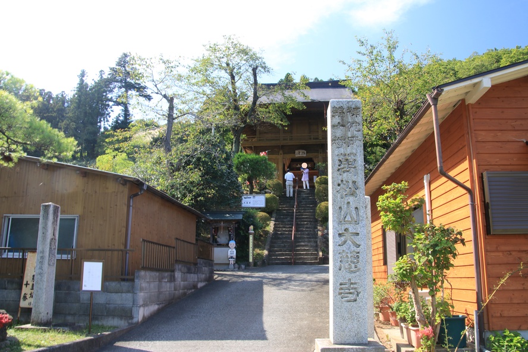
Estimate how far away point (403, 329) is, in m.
7.125
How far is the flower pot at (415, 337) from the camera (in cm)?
644.1
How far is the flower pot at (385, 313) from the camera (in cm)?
902.3
